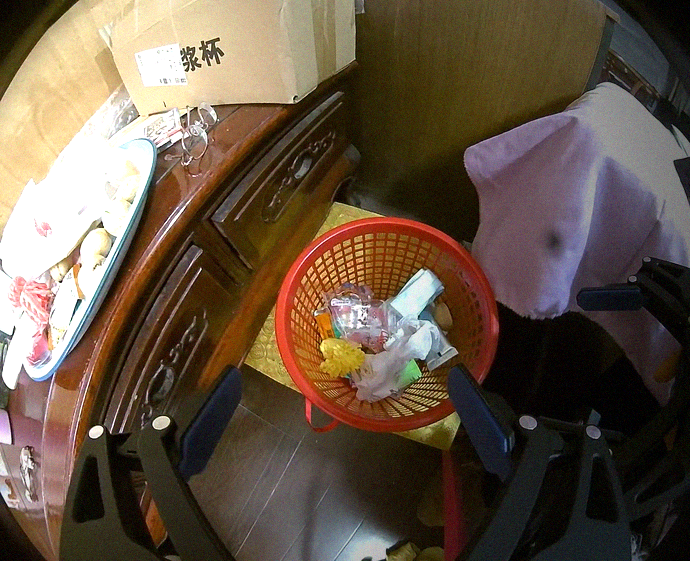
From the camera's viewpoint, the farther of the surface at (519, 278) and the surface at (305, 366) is the surface at (305, 366).
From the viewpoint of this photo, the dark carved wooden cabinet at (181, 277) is 0.24 m away.
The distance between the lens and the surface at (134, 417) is 0.21 m.
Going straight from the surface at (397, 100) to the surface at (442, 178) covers 0.21 m.
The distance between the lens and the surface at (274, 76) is 0.22 m.
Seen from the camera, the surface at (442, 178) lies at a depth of 0.54 m.
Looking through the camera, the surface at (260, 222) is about 0.33 m away.
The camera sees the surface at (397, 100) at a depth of 0.41 m.
